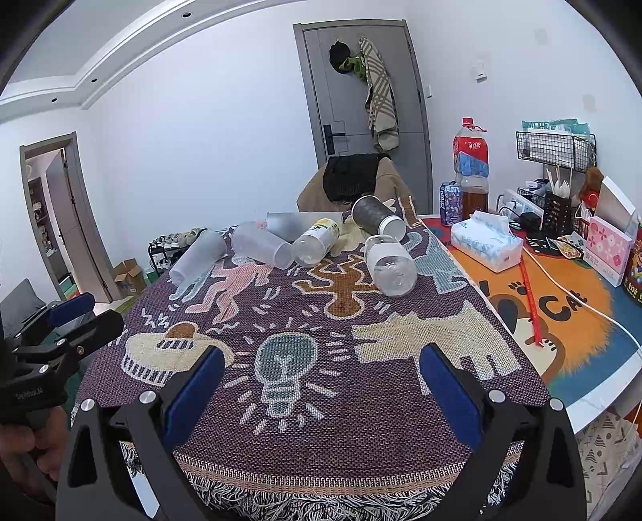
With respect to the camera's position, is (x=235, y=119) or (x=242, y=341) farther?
(x=235, y=119)

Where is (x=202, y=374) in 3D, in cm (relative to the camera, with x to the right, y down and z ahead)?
(-4.9, 4.2, 8.8)

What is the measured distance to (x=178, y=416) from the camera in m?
0.064

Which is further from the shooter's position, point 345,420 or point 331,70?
point 331,70

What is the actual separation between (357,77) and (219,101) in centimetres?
108.6

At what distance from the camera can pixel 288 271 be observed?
489mm

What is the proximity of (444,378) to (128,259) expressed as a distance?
3103 mm

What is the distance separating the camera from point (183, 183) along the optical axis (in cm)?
180.9

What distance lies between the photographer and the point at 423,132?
1.567m

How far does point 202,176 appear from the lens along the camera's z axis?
5.855 feet

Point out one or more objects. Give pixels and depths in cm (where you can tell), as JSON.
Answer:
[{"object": "patterned woven cloth", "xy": [321, 345], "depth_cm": 30.0}, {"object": "orange mat", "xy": [570, 313]}]

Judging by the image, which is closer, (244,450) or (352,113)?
(244,450)

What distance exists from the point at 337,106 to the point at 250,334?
1.794m

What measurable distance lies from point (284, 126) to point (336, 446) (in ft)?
6.335

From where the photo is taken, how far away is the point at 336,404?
0.732 ft

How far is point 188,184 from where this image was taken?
1818mm

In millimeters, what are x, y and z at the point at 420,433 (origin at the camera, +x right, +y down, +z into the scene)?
(89, 143, 176)

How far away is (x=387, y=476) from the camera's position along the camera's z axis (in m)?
0.147
